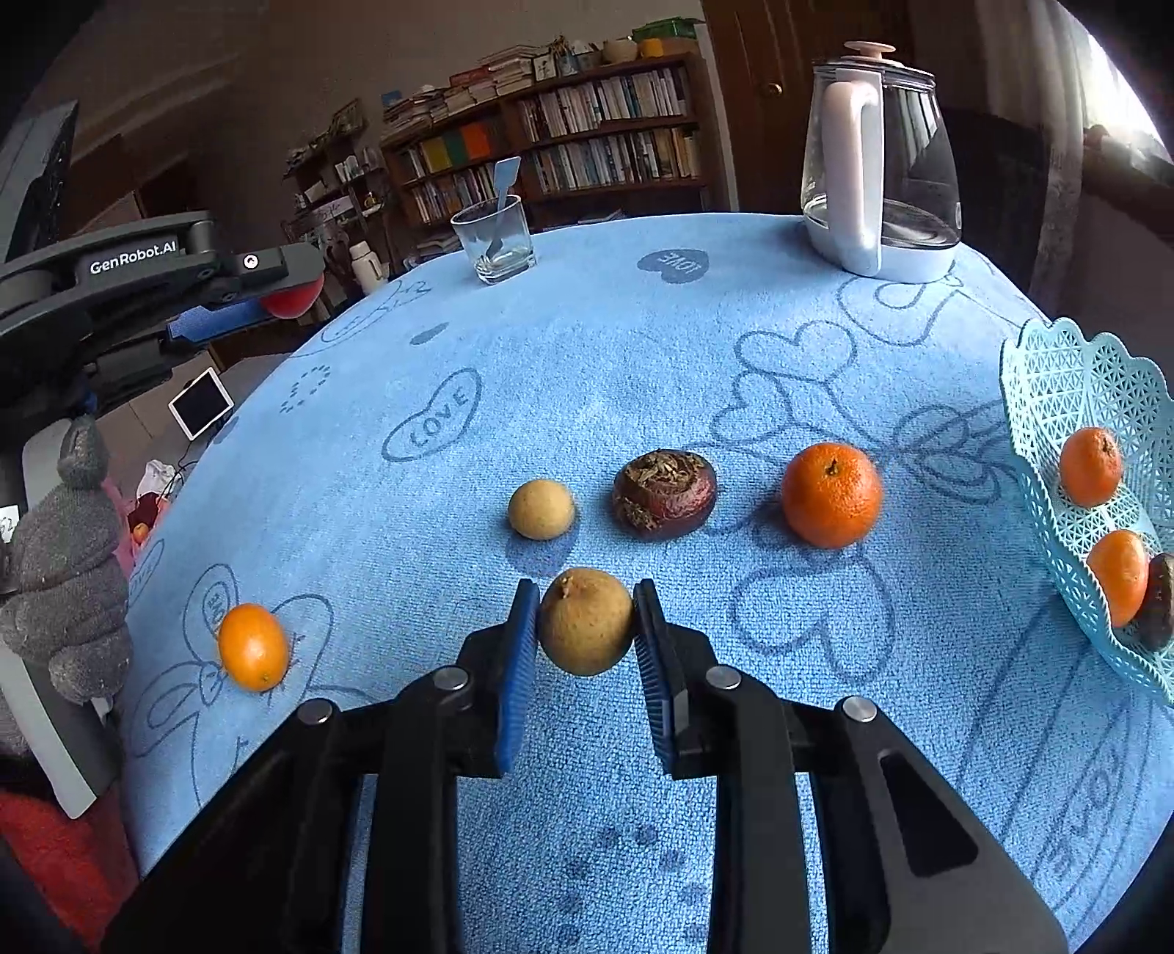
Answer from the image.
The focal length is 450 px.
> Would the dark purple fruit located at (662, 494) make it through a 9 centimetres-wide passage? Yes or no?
yes
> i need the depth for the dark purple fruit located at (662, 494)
Approximately 16.2 centimetres.
